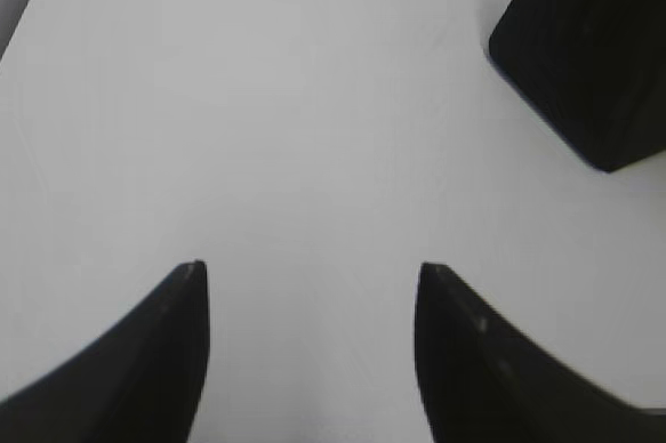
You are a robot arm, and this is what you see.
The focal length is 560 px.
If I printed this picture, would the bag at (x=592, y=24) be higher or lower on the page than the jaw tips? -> Higher.
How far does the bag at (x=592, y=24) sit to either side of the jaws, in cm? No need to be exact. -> Right by 20 centimeters.
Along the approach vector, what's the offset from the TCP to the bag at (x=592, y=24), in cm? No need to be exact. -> 31 centimeters.
